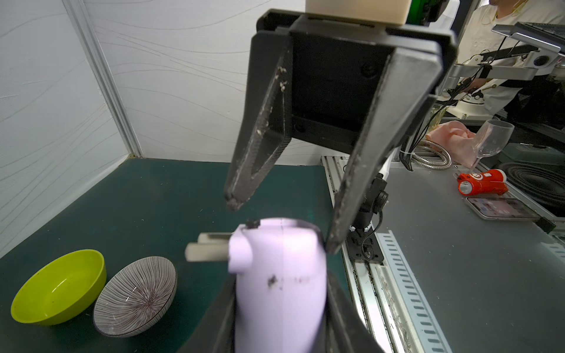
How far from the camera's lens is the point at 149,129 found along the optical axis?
744 millimetres

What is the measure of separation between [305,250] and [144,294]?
40.6cm

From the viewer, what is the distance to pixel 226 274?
0.388m

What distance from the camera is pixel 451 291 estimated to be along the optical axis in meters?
0.365

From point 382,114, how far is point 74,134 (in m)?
0.804

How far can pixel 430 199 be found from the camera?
566 millimetres

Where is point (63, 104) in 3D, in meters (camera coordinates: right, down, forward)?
(-0.593, -0.168, 0.542)

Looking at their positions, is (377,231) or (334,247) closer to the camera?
(334,247)

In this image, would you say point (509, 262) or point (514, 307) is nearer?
point (514, 307)

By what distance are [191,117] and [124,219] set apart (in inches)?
14.44

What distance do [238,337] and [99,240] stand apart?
0.549 metres

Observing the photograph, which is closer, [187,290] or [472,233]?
[187,290]

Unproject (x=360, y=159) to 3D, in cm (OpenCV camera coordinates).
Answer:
(3.3, -0.4, 8.0)

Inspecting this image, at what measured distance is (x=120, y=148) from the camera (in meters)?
0.727

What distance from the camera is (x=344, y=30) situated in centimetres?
9.7

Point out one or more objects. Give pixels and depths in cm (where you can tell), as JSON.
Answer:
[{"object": "plug", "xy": [207, 248]}, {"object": "flashlight", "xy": [481, 183], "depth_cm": 56.6}]

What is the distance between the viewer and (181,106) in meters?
0.689

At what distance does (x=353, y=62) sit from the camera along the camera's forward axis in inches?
3.88
